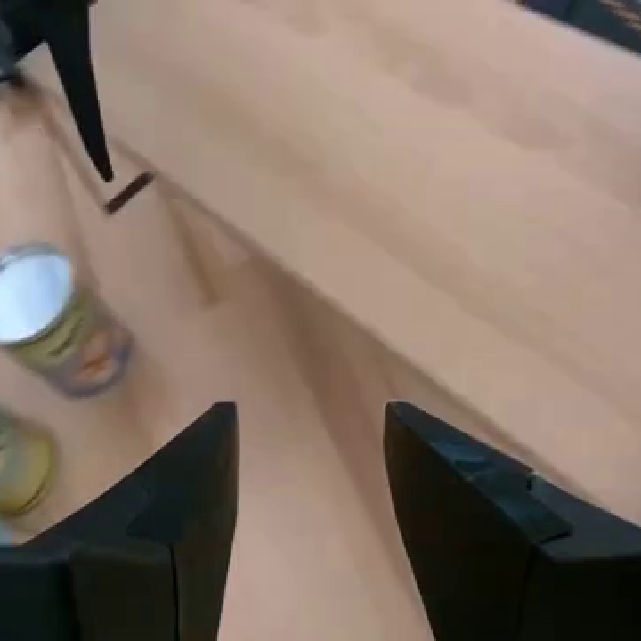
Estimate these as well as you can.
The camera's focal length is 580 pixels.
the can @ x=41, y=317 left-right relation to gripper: Left
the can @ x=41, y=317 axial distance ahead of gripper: 216 mm
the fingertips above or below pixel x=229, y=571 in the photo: Above
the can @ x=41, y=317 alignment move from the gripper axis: Left by 140 mm and down by 58 mm
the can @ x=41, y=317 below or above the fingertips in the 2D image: Above
